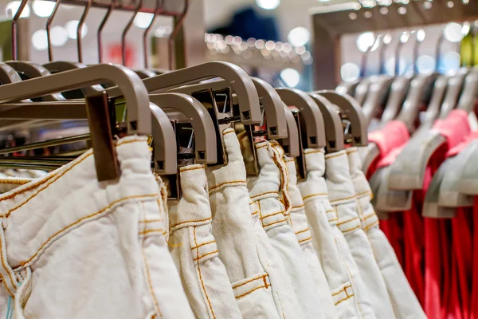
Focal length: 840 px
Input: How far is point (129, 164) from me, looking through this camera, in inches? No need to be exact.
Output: 32
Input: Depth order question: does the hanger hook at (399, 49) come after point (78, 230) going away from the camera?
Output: yes
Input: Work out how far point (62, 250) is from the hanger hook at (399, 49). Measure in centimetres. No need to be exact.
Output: 105
